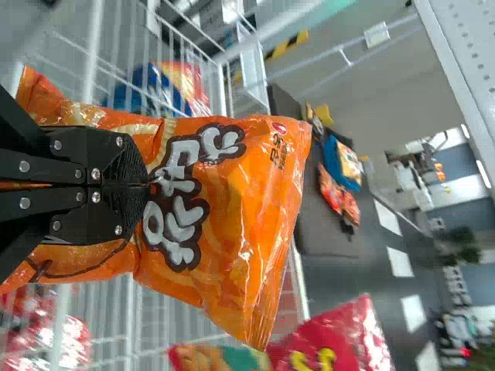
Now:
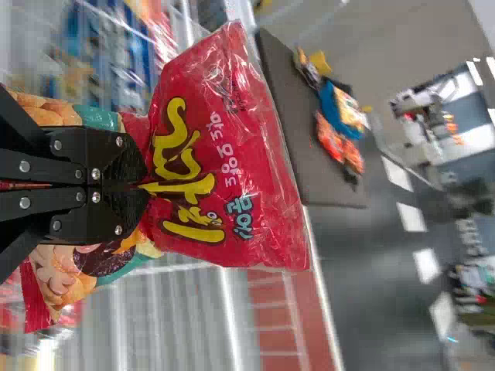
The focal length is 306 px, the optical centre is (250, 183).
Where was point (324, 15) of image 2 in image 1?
[331, 74]
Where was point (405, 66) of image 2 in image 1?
[402, 125]
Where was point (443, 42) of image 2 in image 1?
[438, 107]
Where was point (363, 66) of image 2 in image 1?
[364, 121]
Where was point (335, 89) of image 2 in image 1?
[338, 143]
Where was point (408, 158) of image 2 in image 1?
[399, 203]
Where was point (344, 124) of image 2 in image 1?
[344, 177]
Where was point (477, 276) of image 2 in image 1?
[463, 327]
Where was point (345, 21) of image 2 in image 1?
[350, 81]
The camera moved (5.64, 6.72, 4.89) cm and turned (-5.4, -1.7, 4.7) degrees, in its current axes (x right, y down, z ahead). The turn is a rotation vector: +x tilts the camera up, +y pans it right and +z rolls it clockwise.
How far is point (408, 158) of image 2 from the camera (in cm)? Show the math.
In image 1: (399, 203)
Lens distortion: small
Without the rotation = (399, 203) rotated by (5.4, 1.7, -4.7) degrees = (410, 161)
Disparity in y = 161 - 158 = 3 px, too small to triangulate
Depth: about 662.4 cm
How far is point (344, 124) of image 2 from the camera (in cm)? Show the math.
In image 1: (344, 177)
Lens distortion: small
Without the rotation = (344, 177) rotated by (5.4, 1.7, -4.7) degrees = (353, 140)
Disparity in y = 140 - 124 = 16 px
Pixels from centre = 140 - 183 = -43 px
Depth = (focal length * move down - pixels from centre * move ahead) / disparity = (306 * 6.72 - (-43) * 4.89) / 16 = (2056.32 - (-210.27)) / 16 = 2266.59 / 16 = 141.7 cm
